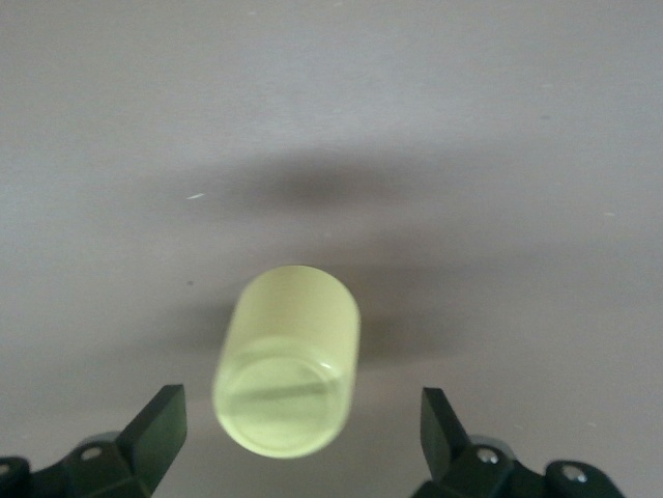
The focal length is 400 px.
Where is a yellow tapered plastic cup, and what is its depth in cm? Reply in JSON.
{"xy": [284, 381], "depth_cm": 16.1}
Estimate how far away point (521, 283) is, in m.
0.240
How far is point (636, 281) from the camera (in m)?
0.241
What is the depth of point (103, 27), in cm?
20.8
